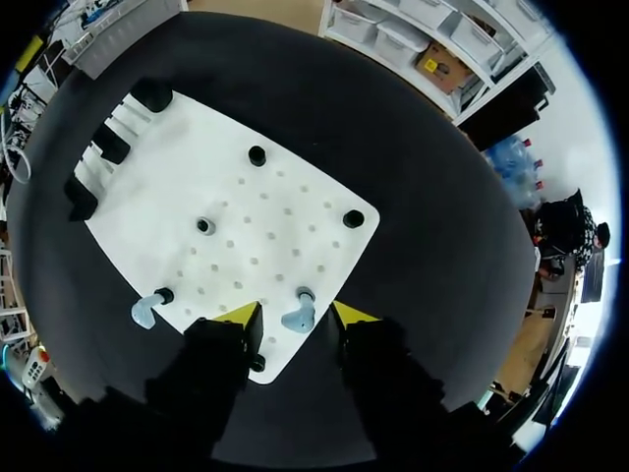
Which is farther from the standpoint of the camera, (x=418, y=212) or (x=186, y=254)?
(x=418, y=212)

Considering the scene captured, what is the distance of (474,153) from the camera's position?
182mm

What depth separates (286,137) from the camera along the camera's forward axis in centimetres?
15.6

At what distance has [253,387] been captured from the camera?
127 mm

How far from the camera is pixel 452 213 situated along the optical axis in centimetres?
16.5

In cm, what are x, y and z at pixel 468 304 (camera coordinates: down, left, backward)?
(7.9, -17.5, -15.6)

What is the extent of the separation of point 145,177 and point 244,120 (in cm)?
9.6

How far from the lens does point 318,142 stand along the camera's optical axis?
158 mm

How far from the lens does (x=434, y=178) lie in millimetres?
168

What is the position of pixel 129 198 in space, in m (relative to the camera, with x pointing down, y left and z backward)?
(-0.026, 0.145, -0.128)

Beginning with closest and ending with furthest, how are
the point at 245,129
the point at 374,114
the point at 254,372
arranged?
the point at 254,372
the point at 245,129
the point at 374,114

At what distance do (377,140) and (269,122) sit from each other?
9.6 cm

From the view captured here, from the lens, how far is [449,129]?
0.181 meters

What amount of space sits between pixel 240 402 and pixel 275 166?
0.194m

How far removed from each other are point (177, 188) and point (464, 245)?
0.263 metres

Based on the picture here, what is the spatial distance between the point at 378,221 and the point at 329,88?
136 mm

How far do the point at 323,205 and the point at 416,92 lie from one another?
197mm

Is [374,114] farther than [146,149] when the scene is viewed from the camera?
Yes

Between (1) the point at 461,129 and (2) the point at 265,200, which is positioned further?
(1) the point at 461,129

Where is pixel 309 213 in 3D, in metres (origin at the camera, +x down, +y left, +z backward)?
(-0.011, -0.005, -0.143)

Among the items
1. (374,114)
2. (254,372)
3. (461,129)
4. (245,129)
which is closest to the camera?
(254,372)

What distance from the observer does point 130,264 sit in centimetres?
12.2

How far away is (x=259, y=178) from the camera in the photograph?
14.2cm
